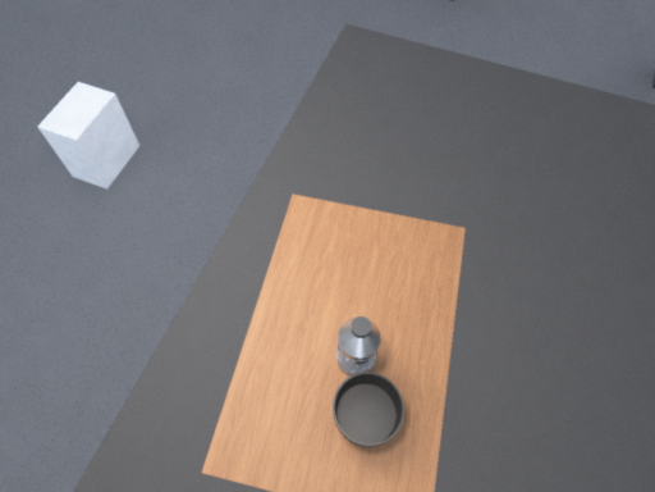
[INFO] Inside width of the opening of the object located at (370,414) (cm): 10.6
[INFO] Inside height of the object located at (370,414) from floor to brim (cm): 4.5
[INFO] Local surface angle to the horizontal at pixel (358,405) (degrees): 0
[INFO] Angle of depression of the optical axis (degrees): 60
